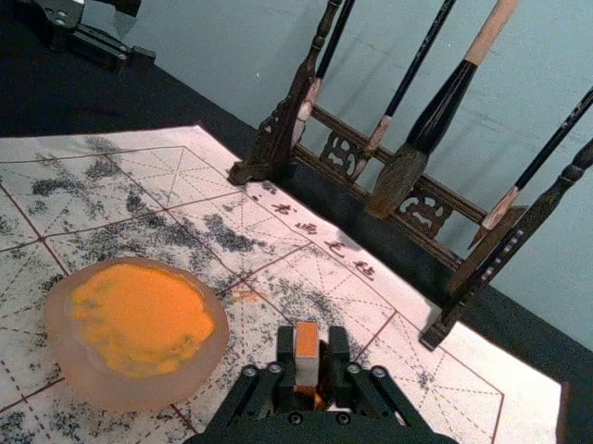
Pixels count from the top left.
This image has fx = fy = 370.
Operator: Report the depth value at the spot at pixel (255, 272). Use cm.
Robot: roughly 29.2 cm
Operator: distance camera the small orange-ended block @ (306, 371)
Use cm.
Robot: roughly 14.5 cm
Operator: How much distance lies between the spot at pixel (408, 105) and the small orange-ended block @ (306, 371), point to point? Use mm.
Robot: roughly 375 mm
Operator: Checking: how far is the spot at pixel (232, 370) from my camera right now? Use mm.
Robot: roughly 217 mm
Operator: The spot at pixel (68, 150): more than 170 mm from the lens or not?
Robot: yes
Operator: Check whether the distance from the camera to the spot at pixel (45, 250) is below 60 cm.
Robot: yes
